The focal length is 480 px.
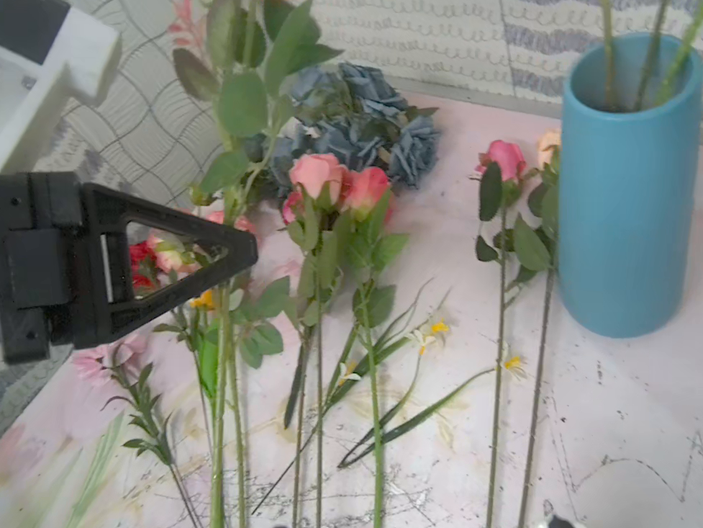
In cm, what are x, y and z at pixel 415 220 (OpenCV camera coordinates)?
(7.6, -4.6, 54.6)

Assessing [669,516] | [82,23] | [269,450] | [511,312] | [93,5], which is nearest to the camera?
[82,23]

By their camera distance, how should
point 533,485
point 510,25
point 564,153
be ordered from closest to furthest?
point 564,153 → point 533,485 → point 510,25

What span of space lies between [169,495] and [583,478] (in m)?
0.384

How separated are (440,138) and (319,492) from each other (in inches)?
15.87

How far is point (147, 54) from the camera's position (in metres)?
0.686

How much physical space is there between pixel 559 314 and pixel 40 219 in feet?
1.254

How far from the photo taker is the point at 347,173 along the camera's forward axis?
1.742ft

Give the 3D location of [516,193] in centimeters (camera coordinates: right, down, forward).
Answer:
(17.3, -6.8, 48.3)

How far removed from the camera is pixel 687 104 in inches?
9.10

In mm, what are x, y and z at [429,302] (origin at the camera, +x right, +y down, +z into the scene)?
(81, 37, 481)

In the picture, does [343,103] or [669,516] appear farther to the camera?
[343,103]

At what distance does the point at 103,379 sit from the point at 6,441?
0.156 meters

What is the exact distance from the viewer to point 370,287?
1.623 ft

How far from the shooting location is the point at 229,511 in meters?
0.454

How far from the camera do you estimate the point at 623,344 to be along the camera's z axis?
38.1cm

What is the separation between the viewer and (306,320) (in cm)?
49.4

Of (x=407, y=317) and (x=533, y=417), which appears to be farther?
(x=407, y=317)

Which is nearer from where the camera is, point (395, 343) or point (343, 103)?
point (395, 343)

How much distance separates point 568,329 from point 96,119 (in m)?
0.614

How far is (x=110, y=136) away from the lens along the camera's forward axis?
68.2 centimetres

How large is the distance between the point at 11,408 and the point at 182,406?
12.14 inches

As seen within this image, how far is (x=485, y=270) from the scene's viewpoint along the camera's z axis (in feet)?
1.555
